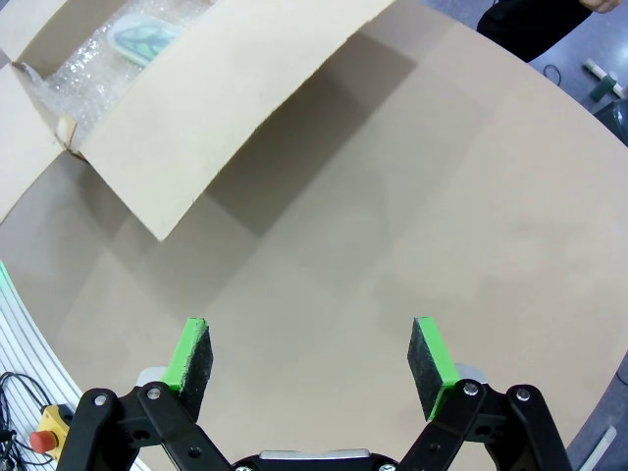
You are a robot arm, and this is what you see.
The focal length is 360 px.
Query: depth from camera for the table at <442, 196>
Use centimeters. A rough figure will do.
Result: Around 30 cm.
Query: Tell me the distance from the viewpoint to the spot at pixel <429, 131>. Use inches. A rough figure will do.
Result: Around 12 in.
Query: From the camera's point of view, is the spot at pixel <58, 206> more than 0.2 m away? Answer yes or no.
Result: Yes.
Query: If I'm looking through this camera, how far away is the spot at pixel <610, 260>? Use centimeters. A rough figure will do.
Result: Around 26 cm.
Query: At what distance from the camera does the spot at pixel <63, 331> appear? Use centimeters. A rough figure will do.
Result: Around 33 cm.
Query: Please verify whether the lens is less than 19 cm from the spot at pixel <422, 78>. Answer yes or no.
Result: No.
